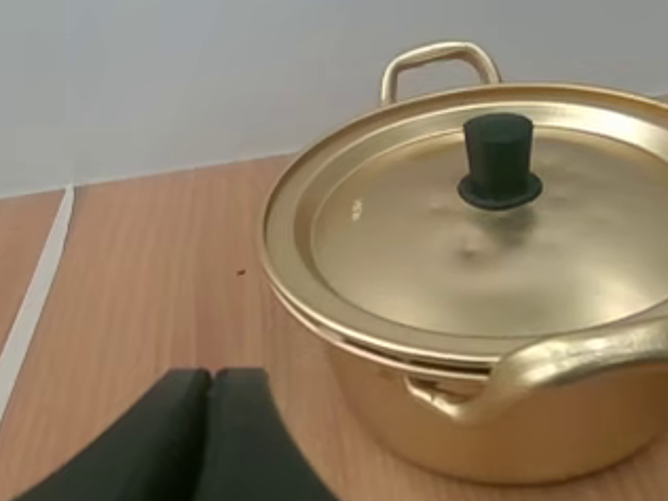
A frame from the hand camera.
Depth reading at pixel (447, 406)? That's 9.2 inches.
Range to pixel (248, 339)? Estimated at 14.2 inches.
Is pixel (20, 360) nearer to the point the photo was taken from than pixel (256, 83)? yes
Please determine how far apart pixel (134, 32) and pixel (170, 297) are. Straight line: 6.2 inches.
So how far away from us is pixel (170, 297) in this picture? About 15.5 inches from the camera.
I need to know which is nearer the camera, pixel (487, 246) or pixel (134, 32). The closer one is pixel (487, 246).
Please compute the straight-line distance between pixel (256, 83) and pixel (248, 339). Somewhere around 6.9 inches.
